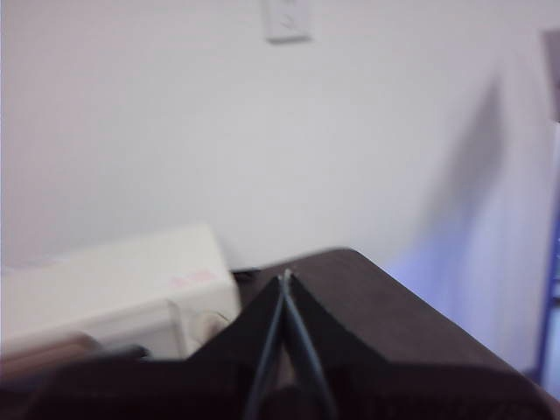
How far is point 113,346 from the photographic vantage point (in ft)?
1.29

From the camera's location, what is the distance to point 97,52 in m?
0.65

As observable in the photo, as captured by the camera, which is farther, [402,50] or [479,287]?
[479,287]

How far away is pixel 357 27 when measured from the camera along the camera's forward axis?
78.8 centimetres

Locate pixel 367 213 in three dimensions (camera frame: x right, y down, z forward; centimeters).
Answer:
(19.3, 1.3, 94.2)

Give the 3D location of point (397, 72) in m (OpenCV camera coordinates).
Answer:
(0.238, -0.293, 0.850)

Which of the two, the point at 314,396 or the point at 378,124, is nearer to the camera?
the point at 314,396

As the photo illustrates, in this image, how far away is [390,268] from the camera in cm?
102.3

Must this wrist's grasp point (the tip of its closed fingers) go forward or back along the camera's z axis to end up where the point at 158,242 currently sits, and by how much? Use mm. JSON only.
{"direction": "forward", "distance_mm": 411}

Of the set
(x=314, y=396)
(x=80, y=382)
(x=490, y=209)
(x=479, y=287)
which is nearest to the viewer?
(x=80, y=382)

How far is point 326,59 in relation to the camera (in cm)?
78.5

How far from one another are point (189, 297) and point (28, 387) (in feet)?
0.56

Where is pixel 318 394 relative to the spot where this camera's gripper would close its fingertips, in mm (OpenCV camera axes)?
(6, 11, -55)

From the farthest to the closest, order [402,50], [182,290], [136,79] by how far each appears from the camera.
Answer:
[402,50]
[136,79]
[182,290]

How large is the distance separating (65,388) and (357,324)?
63.7 cm

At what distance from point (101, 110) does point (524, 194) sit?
1073 mm

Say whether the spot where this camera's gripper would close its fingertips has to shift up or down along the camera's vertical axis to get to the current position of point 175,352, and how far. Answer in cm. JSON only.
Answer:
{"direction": "down", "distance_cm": 12.6}

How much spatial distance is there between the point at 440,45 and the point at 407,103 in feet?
0.46

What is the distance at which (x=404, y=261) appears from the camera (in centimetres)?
103.3

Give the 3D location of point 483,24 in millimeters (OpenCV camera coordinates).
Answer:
(440, -414, 888)

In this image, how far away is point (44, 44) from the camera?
623 millimetres

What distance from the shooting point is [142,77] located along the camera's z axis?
0.68 meters

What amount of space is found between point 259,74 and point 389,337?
1.702 feet

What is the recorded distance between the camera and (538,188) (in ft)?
3.65

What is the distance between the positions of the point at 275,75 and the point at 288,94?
0.04m

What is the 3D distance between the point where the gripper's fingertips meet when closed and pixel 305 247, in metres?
0.78

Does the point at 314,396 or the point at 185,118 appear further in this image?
the point at 185,118
